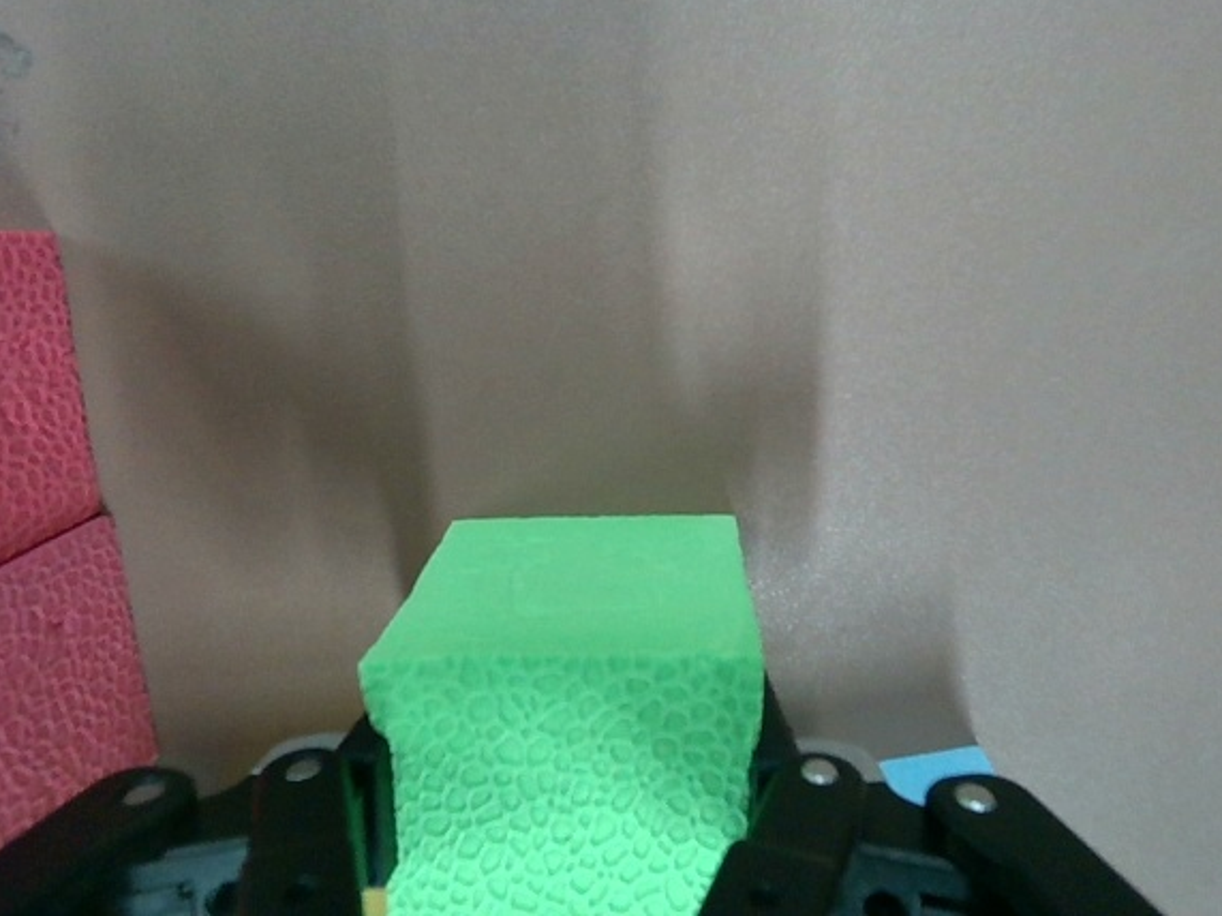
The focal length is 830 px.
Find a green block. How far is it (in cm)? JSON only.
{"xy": [566, 675], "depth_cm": 11.8}
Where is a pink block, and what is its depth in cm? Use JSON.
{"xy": [46, 700], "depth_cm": 15.8}
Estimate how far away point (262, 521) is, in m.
0.178
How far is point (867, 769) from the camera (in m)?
0.176
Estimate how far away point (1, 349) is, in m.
0.152
